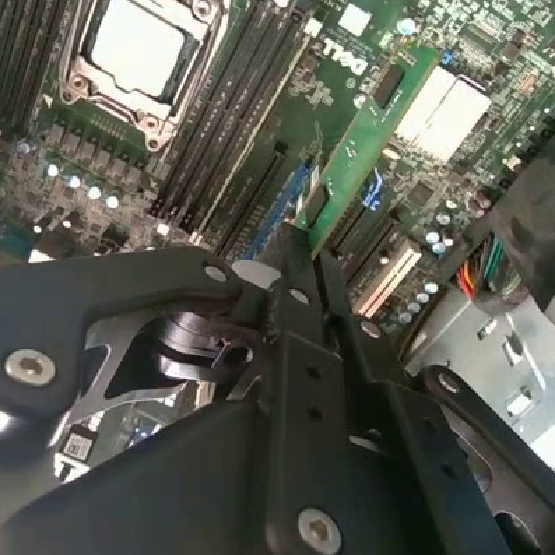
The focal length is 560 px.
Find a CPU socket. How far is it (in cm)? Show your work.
Position in the image: (146, 38)
Endpoints: (70, 33), (207, 71)
Size in pixels = √((207 - 70)² + (71 - 33)²) = 142 px
True size ≈ 7.7 cm
Distance = focal length × true size / size in pixels = 560 × 7.7 / 142 = 30.4 cm
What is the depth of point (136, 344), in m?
0.110
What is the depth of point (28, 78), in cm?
31.9
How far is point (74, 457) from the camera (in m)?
0.267
